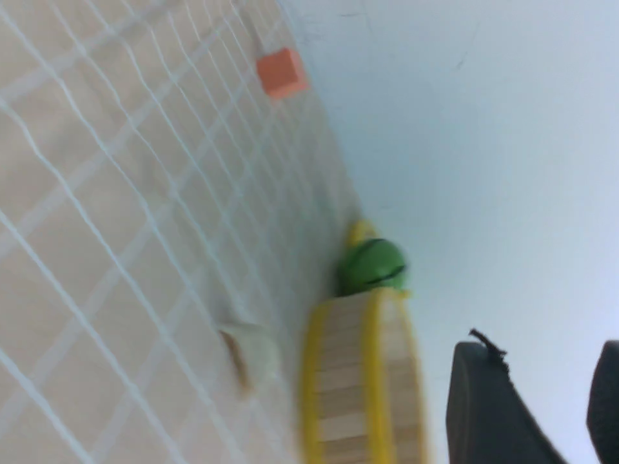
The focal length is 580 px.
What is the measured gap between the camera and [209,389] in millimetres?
341

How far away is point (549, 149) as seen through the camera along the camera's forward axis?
0.754 meters

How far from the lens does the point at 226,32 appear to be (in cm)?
55.0

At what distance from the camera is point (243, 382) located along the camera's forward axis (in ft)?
1.249

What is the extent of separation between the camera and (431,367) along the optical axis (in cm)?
98.4

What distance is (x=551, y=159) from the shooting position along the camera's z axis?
75.9 cm

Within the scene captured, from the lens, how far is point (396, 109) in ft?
2.476

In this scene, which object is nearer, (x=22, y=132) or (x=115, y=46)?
(x=22, y=132)

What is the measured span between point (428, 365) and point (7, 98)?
841 mm

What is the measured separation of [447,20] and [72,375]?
1.973 feet

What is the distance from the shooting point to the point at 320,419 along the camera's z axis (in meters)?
0.453

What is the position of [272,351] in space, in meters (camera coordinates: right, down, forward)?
(-0.027, 0.089, 0.432)

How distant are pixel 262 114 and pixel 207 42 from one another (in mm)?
90

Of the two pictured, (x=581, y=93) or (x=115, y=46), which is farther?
(x=581, y=93)

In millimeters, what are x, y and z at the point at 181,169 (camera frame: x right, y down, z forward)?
(-84, -41, 385)

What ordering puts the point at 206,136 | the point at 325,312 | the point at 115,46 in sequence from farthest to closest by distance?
the point at 325,312 > the point at 206,136 > the point at 115,46

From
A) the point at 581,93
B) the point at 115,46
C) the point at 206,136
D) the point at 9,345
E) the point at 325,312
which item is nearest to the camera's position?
the point at 9,345

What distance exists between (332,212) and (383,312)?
0.183 meters

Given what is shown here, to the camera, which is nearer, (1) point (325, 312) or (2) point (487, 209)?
(1) point (325, 312)

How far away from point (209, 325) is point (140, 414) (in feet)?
0.284

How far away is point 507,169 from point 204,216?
515 mm

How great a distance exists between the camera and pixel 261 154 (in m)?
0.526

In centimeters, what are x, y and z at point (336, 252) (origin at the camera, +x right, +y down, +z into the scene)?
(3.0, 2.4, 65.0)
